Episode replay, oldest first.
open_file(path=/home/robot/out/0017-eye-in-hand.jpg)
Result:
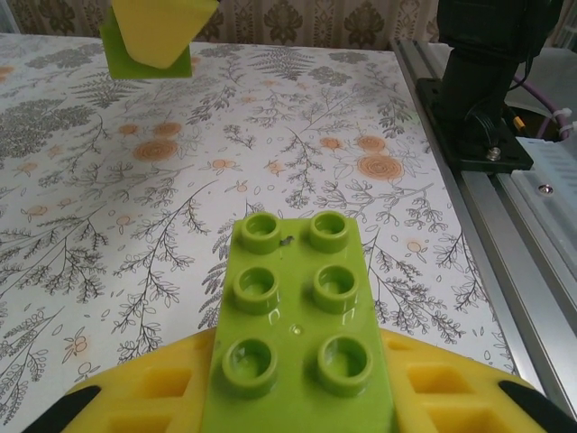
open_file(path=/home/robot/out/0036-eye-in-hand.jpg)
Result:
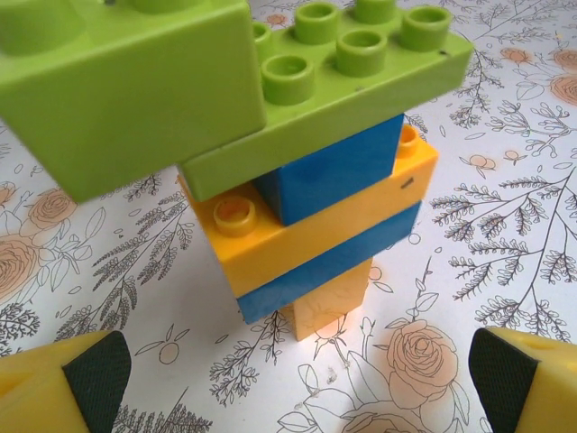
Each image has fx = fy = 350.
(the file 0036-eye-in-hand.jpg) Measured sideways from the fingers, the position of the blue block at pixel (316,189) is 0.3 cm right.
